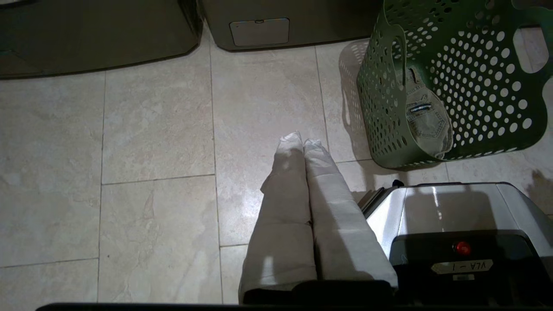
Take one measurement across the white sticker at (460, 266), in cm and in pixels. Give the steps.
Actual size ≈ 11.4 cm
Edges: (431, 269), (492, 264)
Size in the image = sqrt((492 - 431)^2 + (269 - 264)^2) = 61 px
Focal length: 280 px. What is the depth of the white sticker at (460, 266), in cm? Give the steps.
Depth = focal length * actual size / size in the image = 280 * 11.4 / 61 = 52.3 cm
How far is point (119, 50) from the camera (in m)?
0.78
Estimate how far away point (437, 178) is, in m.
0.80
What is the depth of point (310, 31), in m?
0.80
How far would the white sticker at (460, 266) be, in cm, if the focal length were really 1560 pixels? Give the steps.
Depth = focal length * actual size / size in the image = 1560 * 11.4 / 61 = 291.5 cm
